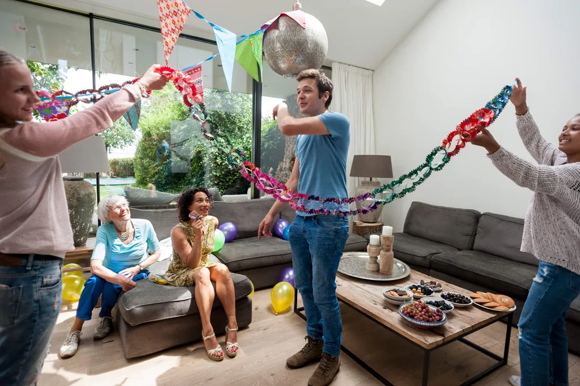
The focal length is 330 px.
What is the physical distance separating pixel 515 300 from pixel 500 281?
16 cm

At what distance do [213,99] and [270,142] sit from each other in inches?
37.3

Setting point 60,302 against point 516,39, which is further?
point 516,39

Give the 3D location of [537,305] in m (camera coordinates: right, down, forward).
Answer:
(1.12, 0.51, 1.48)

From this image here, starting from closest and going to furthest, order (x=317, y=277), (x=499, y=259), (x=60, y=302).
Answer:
1. (x=60, y=302)
2. (x=317, y=277)
3. (x=499, y=259)

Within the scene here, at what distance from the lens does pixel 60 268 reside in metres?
1.10

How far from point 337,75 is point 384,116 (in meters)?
0.93

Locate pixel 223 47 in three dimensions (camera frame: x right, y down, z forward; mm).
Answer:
(-340, -746, 1671)

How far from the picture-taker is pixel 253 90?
4.40m

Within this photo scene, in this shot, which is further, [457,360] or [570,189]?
[457,360]

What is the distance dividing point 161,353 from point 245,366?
1.95 ft

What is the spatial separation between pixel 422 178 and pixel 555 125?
2.43 meters

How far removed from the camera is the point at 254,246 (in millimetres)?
3312

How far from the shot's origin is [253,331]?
246cm

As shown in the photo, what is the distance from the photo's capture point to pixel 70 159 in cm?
256

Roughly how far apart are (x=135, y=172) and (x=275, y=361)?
2.62 meters

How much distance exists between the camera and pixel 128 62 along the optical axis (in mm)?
3576

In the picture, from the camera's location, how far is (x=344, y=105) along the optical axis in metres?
4.75

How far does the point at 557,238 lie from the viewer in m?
1.45

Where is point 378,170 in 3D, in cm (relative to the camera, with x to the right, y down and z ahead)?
(114, -29, 421)

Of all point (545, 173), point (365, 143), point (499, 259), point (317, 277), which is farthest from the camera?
point (365, 143)

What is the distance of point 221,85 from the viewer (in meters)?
4.12

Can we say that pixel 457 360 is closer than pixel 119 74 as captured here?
Yes
